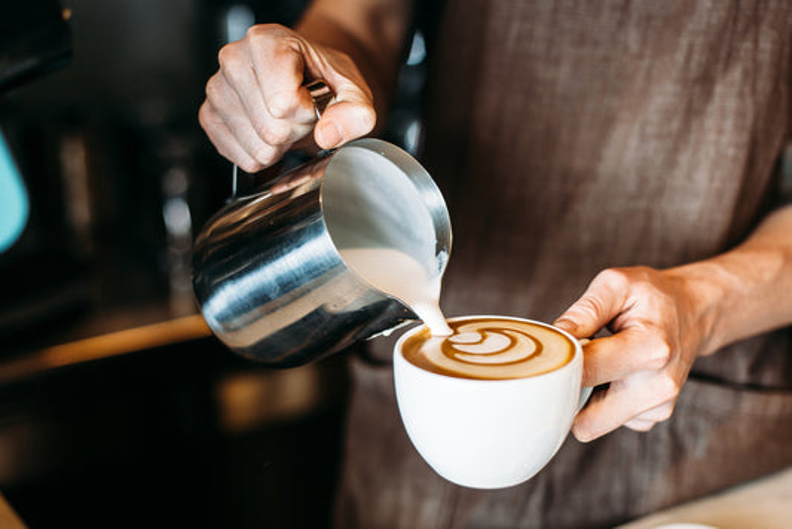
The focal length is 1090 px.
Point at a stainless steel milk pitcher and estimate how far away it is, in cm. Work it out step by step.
Position in the image: (303, 260)
Endpoints: (208, 323), (431, 180)
Apparent size = sqrt((431 - 208)^2 + (323 - 180)^2) = 265 px
True size ≈ 14.1 cm
Depth = focal length * true size / apparent size = 1090 * 14.1 / 265 = 58.0 cm
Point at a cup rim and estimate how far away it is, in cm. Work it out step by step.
Position in the image: (489, 381)
Endpoints: (394, 351), (581, 354)
Apparent size = sqrt((581 - 394)^2 + (354 - 351)^2) = 187 px
True size ≈ 9.2 cm
Depth = focal length * true size / apparent size = 1090 * 9.2 / 187 = 53.6 cm
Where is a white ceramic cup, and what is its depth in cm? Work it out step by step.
Position in the image: (488, 418)
Endpoints: (401, 418), (574, 416)
Apparent size = sqrt((574 - 401)^2 + (418 - 416)^2) = 173 px
True size ≈ 8.2 cm
Depth = focal length * true size / apparent size = 1090 * 8.2 / 173 = 51.7 cm
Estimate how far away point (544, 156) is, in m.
0.744
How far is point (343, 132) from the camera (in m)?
0.548
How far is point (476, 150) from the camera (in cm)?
75.9
